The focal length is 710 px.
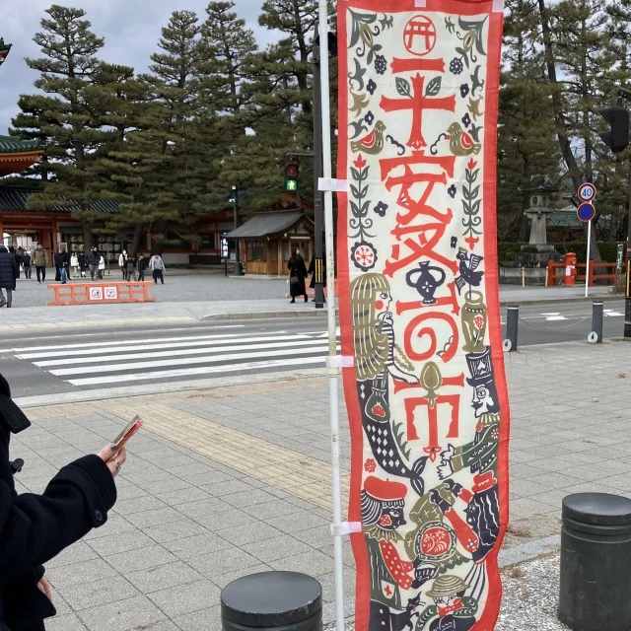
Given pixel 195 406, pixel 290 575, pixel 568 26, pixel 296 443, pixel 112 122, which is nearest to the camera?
pixel 290 575

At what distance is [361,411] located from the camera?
9.41 ft

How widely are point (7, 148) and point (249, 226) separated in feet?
47.1

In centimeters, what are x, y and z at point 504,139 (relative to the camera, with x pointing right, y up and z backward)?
(973, 907, -3650)

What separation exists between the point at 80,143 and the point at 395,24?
1828 inches

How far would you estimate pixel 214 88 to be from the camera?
151 feet

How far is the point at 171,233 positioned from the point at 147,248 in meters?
2.38

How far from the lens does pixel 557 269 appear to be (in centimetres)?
3350

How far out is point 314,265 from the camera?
2172cm

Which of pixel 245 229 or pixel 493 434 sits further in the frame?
pixel 245 229

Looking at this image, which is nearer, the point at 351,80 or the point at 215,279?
the point at 351,80

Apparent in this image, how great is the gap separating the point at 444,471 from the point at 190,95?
162 ft

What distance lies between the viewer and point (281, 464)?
6.20m

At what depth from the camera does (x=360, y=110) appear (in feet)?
9.31

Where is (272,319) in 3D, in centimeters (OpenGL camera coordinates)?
(-118, -12, -1955)

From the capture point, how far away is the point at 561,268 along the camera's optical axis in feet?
110

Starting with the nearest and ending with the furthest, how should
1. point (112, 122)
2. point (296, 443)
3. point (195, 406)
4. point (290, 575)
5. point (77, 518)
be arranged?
point (77, 518) → point (290, 575) → point (296, 443) → point (195, 406) → point (112, 122)

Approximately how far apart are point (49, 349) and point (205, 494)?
371 inches

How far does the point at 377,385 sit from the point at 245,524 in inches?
95.7

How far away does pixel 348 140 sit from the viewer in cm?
283

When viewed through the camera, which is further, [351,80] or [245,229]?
[245,229]

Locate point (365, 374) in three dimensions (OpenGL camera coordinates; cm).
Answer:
(20, -24, -284)

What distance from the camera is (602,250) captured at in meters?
40.3
